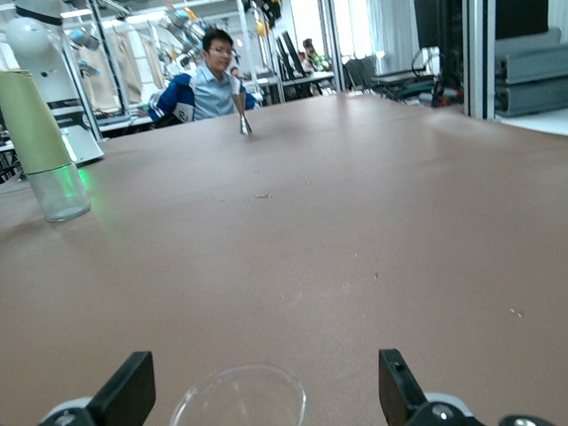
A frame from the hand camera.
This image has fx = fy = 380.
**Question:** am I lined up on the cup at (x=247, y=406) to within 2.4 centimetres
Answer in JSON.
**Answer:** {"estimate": false}

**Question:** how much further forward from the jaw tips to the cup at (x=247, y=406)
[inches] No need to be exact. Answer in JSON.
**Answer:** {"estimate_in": 2}

